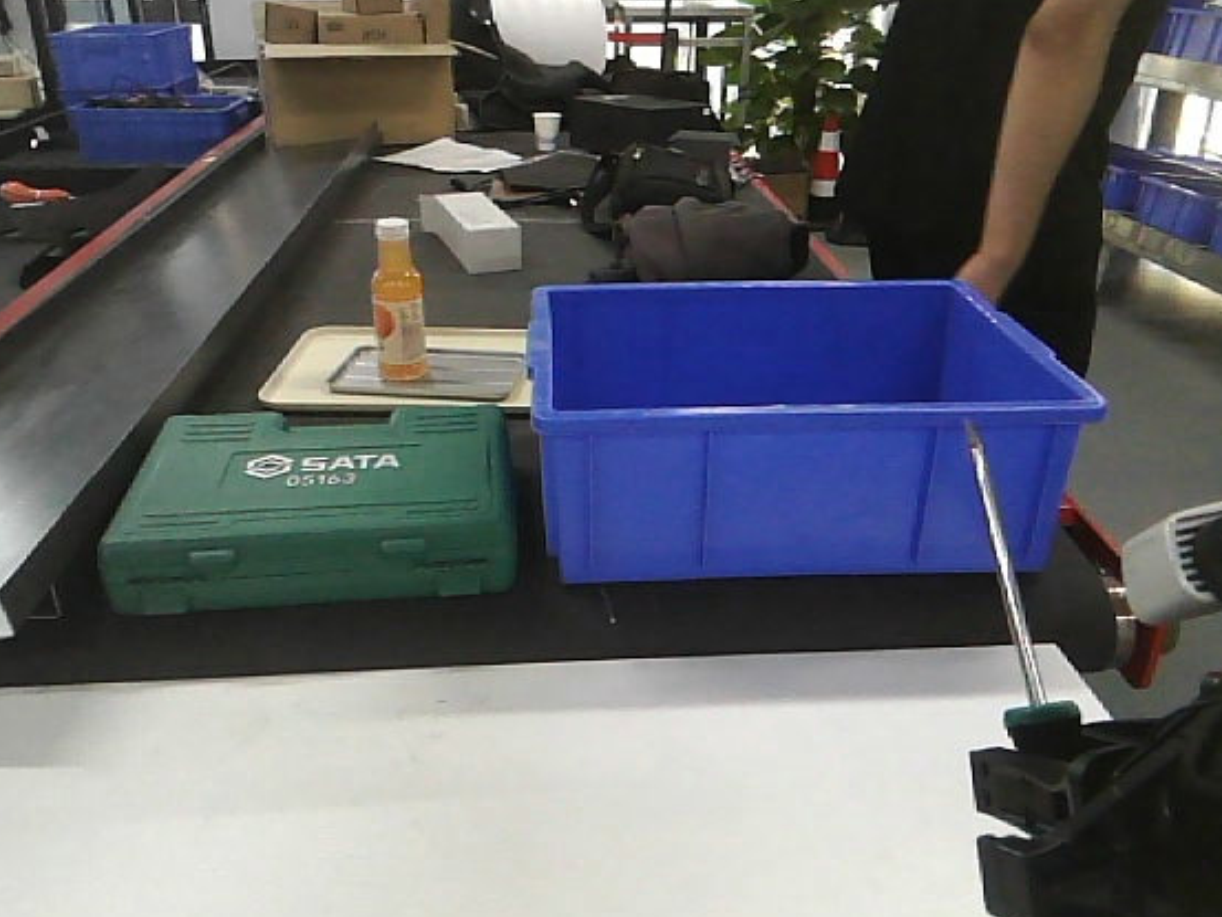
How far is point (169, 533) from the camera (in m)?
0.927
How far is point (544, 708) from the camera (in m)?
0.885
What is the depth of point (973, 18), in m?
1.396
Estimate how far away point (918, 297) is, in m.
1.197
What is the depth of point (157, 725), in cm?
87.4
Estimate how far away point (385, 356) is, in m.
1.363
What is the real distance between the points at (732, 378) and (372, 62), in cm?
182.0
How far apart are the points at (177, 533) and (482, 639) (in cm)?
27.5
